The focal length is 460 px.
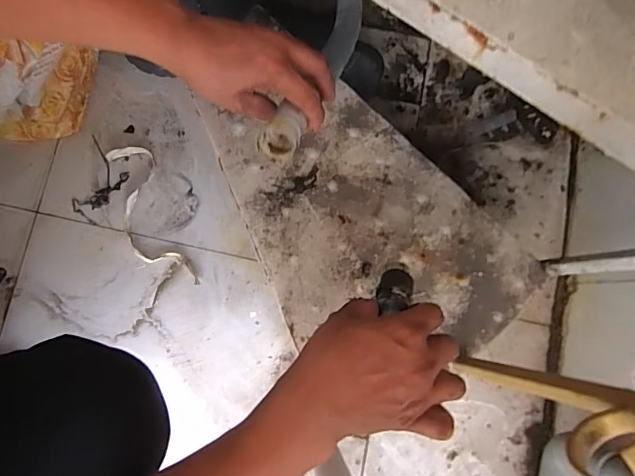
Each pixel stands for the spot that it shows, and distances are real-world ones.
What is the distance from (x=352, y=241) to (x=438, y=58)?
349mm

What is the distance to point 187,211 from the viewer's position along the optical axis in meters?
0.607

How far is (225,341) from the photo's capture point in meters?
0.601

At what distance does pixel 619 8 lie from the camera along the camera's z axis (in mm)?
361

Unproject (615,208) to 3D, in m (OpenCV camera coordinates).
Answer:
(0.357, -0.039, 0.635)

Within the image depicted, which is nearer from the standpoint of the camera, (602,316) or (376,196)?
(376,196)

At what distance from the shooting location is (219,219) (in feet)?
2.011

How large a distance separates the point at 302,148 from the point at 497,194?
1.025 ft

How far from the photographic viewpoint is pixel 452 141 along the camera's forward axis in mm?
683

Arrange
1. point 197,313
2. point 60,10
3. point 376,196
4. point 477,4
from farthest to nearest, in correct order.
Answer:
point 197,313 > point 376,196 > point 477,4 > point 60,10

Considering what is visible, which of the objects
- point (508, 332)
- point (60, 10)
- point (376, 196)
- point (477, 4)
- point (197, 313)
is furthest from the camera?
point (508, 332)

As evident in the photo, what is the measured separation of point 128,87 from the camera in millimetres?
606

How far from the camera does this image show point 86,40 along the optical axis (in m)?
0.304

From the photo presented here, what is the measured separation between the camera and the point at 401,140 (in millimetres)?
547

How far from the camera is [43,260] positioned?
56.8cm

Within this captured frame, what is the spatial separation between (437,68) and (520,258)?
31.0 cm

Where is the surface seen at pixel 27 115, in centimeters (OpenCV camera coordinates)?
(-35.8, -15.1, 50.9)

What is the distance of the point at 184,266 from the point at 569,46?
0.463 m

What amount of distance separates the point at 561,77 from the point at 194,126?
17.47 inches

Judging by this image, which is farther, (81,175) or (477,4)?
(81,175)

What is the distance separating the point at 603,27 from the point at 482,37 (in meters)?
0.087

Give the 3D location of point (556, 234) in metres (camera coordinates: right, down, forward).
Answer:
(0.318, -0.007, 0.697)
